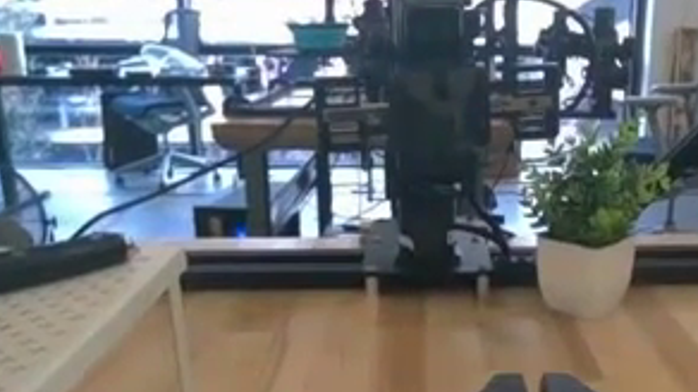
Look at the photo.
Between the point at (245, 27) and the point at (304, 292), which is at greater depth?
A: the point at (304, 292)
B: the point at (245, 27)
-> B
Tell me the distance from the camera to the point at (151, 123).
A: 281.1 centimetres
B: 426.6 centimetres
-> B
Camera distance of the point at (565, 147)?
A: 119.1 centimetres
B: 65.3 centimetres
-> B
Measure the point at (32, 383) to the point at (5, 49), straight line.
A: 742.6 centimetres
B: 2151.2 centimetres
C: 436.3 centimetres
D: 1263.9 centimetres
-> C
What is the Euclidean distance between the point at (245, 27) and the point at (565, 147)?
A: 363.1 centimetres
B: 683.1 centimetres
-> A
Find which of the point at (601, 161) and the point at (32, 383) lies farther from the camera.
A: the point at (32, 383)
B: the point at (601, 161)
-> B
